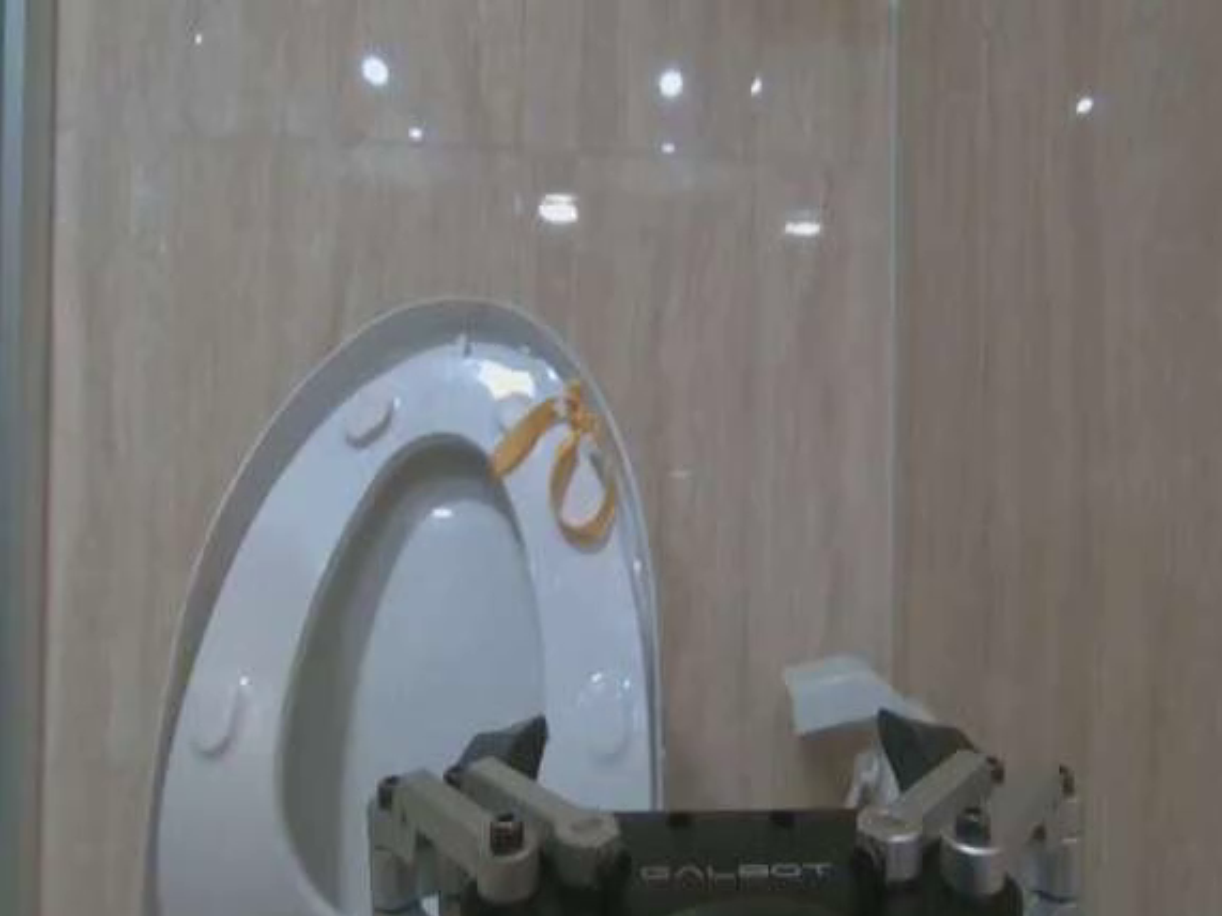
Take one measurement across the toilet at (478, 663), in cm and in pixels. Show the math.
True size ≈ 38.1 cm
Edge pixels: (174, 663), (655, 663)
Apparent size = 655 − 174 = 481 px
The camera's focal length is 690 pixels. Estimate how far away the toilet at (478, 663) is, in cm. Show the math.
Depth = focal length × true size / apparent size = 690 × 38.1 / 481 = 54.7 cm
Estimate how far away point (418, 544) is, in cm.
61.3
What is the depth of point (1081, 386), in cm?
46.3
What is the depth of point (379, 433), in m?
0.589
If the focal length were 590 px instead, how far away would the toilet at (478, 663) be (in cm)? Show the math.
Depth = focal length × true size / apparent size = 590 × 38.1 / 481 = 46.7 cm
